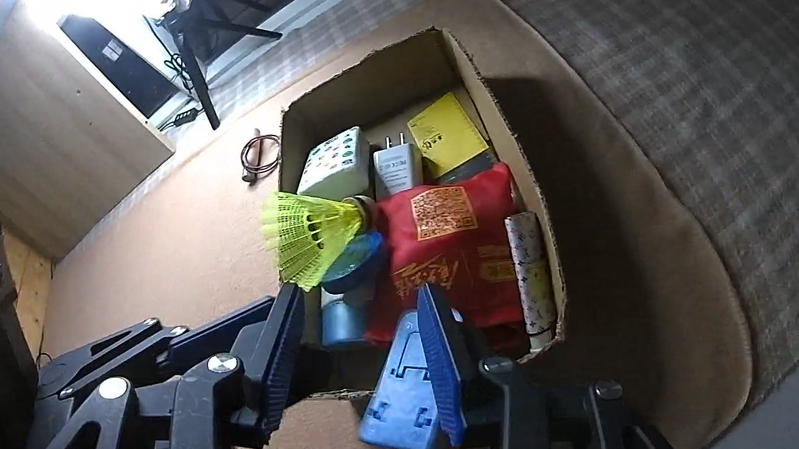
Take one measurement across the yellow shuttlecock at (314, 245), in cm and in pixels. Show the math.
Real size ≈ 5.4 cm
Opposite edges: (311, 288), (318, 198)
Apparent size = √((318 − 311)² + (288 − 198)²) = 90 px
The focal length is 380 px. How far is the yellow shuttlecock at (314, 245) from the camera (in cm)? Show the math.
Depth = focal length × real size / apparent size = 380 × 5.4 / 90 = 22.8 cm
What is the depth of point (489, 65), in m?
0.33
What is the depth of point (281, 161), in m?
0.31
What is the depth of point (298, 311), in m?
0.11
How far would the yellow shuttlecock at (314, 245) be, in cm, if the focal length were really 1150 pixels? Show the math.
Depth = focal length × real size / apparent size = 1150 × 5.4 / 90 = 69.0 cm
